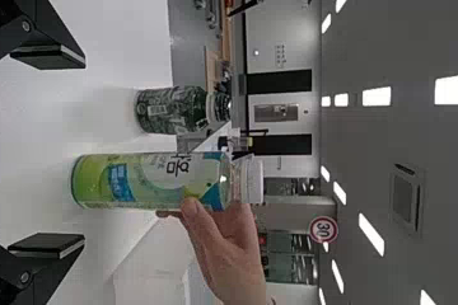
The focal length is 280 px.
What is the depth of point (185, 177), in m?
0.252
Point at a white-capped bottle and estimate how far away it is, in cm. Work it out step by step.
Position in the image: (150, 181)
Edge pixels: (167, 153), (167, 209)
Size in pixels = 209 - 153 = 56 px
True size ≈ 5.4 cm
Distance from the camera = focal length · true size / size in pixels = 280 · 5.4 / 56 = 27.0 cm
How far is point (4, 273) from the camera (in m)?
0.099
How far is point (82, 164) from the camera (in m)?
0.281
